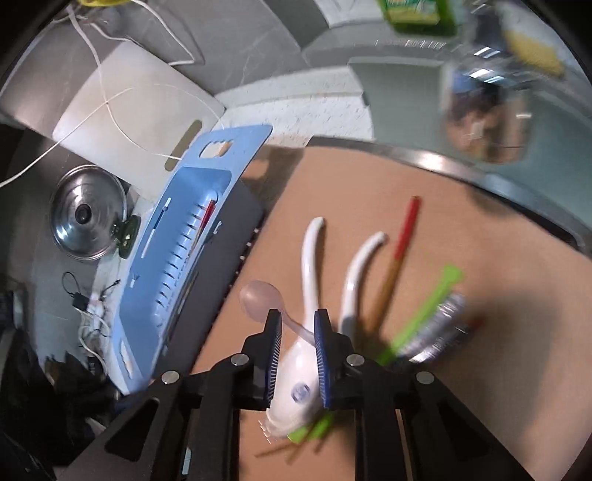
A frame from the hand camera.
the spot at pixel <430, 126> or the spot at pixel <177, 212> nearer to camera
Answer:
It's the spot at pixel <430, 126>.
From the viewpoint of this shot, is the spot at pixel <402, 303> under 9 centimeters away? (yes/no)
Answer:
no
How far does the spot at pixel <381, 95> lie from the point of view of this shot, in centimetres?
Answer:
Maybe 16.6 centimeters.
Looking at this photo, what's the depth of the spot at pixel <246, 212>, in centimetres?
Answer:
It's roughly 23.6 centimeters from the lens.
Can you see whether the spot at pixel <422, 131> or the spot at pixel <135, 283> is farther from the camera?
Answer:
The spot at pixel <135, 283>.
